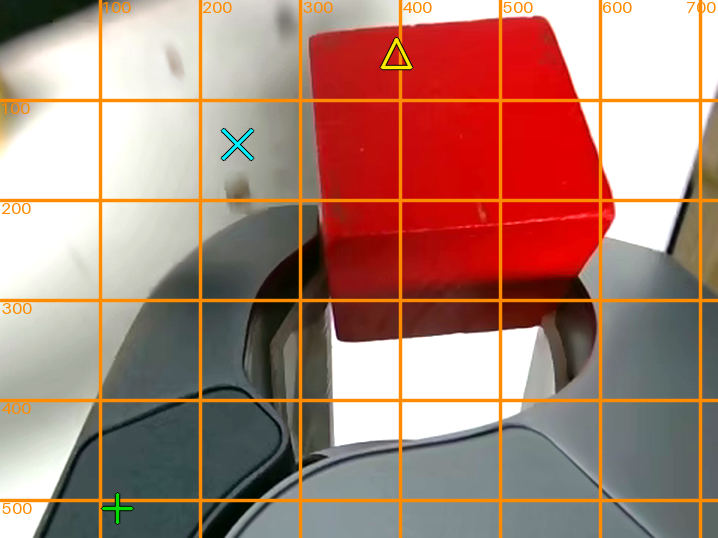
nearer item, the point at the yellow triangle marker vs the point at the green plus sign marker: The point at the green plus sign marker.
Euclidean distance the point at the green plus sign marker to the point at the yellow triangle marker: 7.8 centimeters.
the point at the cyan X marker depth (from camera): 21.3 centimeters.
